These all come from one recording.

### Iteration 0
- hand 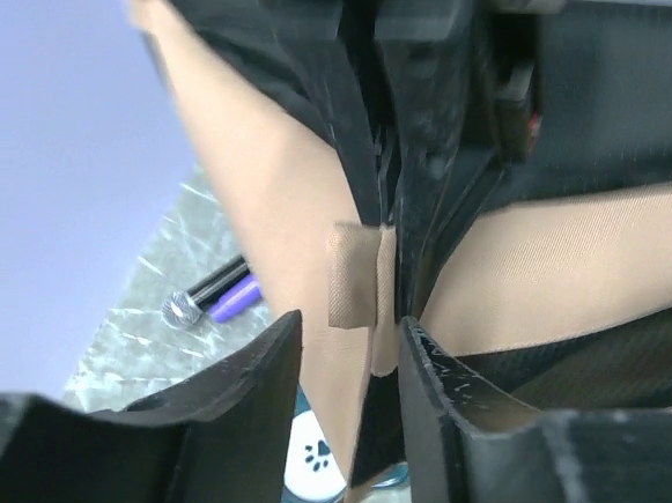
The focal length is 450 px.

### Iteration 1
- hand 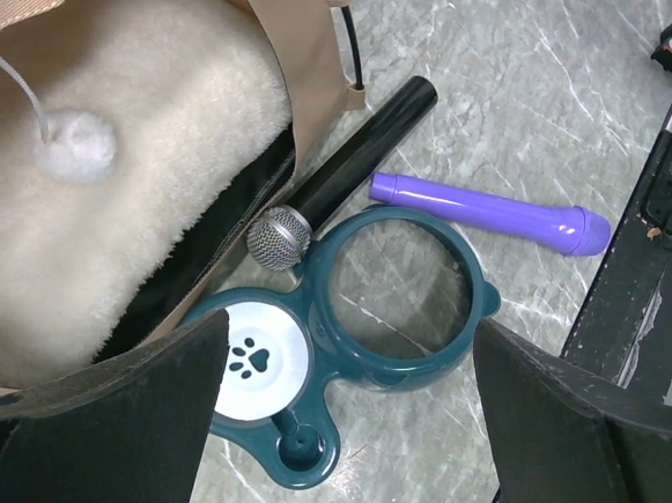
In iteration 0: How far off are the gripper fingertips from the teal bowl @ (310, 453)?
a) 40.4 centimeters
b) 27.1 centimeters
a) 40.4 centimeters
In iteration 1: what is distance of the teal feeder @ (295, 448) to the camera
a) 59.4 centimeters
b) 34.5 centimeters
b) 34.5 centimeters
